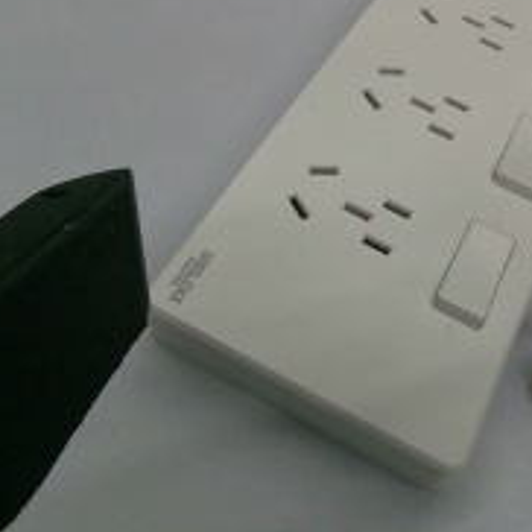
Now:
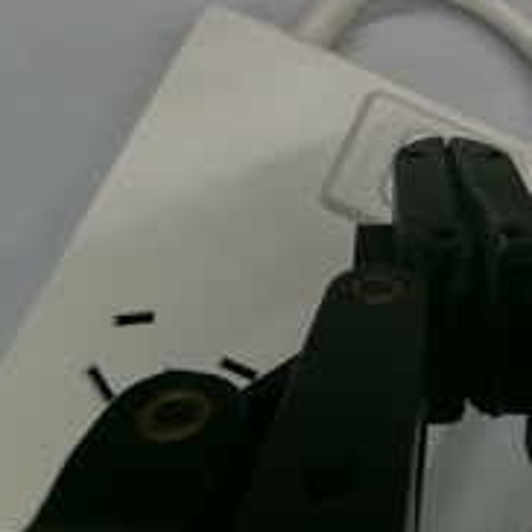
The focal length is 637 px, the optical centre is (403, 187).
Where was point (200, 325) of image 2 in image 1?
[480, 2]
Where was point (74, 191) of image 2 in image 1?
out of view
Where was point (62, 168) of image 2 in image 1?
out of view
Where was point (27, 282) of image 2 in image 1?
[347, 14]
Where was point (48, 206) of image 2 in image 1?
out of view
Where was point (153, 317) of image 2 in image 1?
out of view
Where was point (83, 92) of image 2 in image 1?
out of view
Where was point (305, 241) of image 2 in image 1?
out of view
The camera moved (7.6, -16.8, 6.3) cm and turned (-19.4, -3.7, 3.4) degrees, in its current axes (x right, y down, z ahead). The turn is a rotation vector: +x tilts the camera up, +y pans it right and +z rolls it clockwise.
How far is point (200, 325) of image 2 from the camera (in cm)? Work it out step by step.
Match in image 1: (480, 2)
Lens distortion: small
Corrected for the turn = (480, 2) rotated by (19.4, 3.7, -3.4) degrees = (520, -280)
Disparity in y = -280 − 325 = -605 px
Pixels from centre = -280 − 187 = -467 px
Depth = (focal length × move down − pixels from centre × move ahead) / disparity = (637 × (-16.8) − (-467) × 6.3) / (-605) = (-10701.6 − (-2942.1)) / (-605) = -7759.5 / (-605) = 12.8 cm
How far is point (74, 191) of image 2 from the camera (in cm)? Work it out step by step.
Match in image 1: out of view, so can't triangulate
Depth by eye ≈ 15.5 cm
